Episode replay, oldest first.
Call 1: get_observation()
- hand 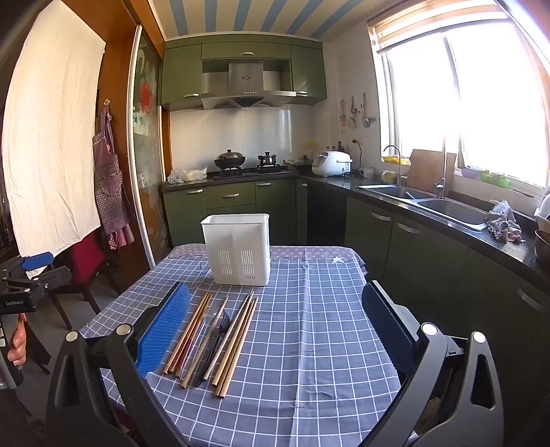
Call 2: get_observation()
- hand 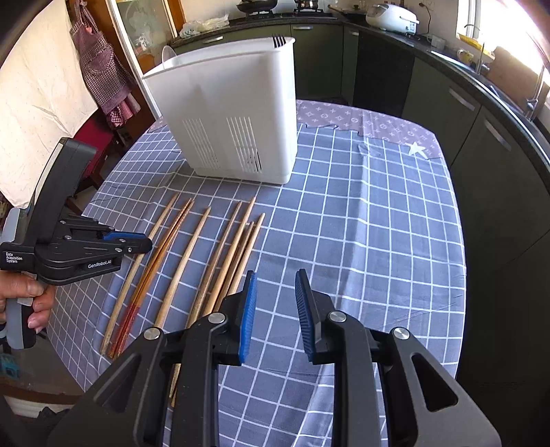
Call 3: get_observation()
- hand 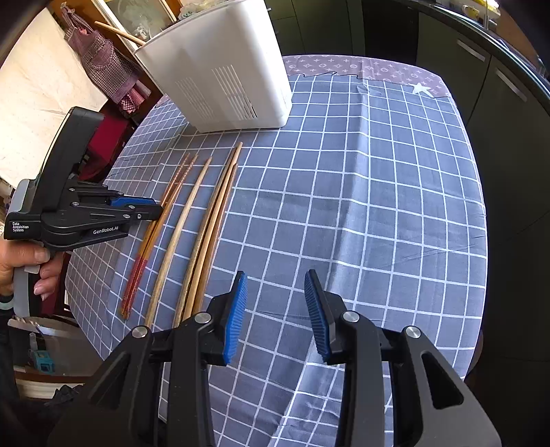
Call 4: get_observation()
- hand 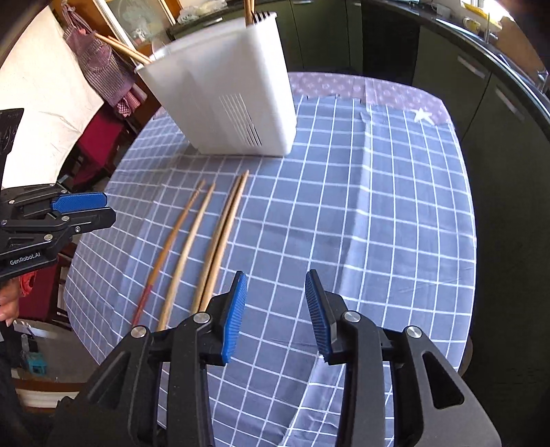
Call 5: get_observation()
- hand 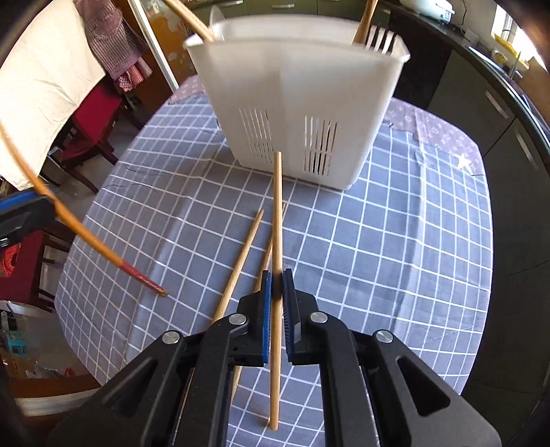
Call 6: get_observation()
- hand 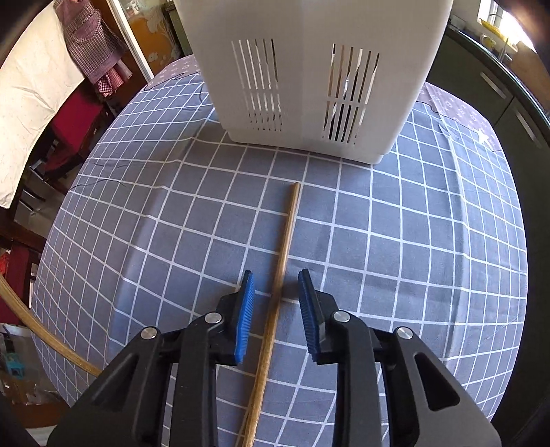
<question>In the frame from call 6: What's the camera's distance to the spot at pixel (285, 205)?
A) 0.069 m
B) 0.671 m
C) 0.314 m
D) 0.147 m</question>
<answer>D</answer>
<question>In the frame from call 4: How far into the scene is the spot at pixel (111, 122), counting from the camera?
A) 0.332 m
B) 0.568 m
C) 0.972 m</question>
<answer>C</answer>
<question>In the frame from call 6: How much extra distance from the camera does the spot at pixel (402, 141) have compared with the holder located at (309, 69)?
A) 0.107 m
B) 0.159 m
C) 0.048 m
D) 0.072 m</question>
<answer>D</answer>
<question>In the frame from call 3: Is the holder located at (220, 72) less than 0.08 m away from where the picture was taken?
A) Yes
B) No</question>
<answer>B</answer>
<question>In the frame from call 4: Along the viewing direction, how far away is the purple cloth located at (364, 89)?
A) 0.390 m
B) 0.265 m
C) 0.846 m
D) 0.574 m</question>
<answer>B</answer>
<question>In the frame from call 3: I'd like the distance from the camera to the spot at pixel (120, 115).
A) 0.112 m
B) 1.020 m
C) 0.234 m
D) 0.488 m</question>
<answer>B</answer>
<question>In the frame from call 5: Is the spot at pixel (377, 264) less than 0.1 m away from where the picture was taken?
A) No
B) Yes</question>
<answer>A</answer>
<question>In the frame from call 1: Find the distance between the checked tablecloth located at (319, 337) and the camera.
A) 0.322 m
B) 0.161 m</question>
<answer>A</answer>
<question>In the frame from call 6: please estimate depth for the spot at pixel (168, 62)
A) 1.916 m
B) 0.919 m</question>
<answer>B</answer>
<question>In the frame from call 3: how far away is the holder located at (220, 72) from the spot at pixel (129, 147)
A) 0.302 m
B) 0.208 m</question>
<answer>A</answer>
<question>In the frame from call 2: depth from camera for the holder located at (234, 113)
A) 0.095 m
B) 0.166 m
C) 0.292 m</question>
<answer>B</answer>
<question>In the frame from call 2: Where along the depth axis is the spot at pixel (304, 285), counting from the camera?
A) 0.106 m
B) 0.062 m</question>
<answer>A</answer>
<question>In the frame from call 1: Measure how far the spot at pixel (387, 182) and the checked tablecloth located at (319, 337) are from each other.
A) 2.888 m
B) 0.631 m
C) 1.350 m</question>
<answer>C</answer>
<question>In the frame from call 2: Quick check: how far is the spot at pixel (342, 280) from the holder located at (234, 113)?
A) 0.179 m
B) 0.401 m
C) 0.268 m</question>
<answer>A</answer>
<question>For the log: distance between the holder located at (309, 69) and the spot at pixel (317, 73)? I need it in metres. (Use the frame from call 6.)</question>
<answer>0.005 m</answer>
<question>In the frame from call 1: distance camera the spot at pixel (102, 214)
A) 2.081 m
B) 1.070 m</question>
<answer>B</answer>
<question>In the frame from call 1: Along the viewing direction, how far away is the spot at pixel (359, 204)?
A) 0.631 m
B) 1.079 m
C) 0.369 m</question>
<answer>B</answer>
